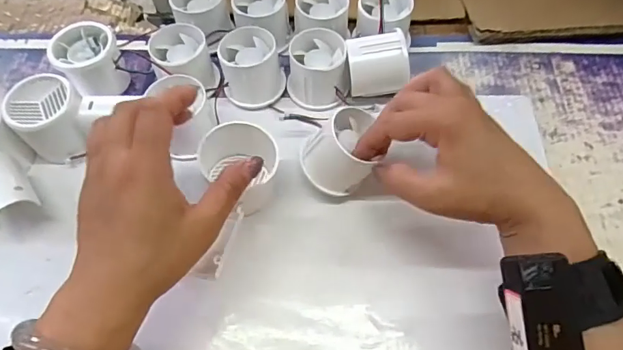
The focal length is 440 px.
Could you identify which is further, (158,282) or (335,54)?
(335,54)

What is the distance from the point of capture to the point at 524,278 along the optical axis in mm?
224

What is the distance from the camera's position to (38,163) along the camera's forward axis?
1.307ft

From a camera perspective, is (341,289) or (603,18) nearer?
(341,289)

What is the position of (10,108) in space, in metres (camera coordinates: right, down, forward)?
(-0.245, -0.054, 0.361)

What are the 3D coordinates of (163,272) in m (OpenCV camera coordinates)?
(-0.085, 0.056, 0.254)

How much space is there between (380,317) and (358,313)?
1.7 cm

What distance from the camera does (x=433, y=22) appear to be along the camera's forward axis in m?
0.46

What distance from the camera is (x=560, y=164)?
0.38 metres

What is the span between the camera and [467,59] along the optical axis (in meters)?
0.44

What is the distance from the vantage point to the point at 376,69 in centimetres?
38.4

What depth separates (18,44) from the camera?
464 millimetres

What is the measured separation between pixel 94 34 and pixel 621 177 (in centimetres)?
47.9

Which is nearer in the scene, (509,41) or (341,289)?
(341,289)

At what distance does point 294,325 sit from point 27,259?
8.76 inches

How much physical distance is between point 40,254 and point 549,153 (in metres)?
0.44

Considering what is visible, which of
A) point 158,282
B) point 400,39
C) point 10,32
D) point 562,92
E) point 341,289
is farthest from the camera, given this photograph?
point 10,32

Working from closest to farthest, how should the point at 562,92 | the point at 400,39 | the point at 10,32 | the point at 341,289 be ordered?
the point at 341,289 → the point at 400,39 → the point at 562,92 → the point at 10,32

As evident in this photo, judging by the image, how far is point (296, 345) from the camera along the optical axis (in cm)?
31.5

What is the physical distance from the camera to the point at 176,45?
408 millimetres

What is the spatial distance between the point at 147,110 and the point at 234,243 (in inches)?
5.00

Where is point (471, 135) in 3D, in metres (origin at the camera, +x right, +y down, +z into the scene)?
(0.099, -0.024, 0.274)

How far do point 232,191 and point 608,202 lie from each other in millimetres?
307
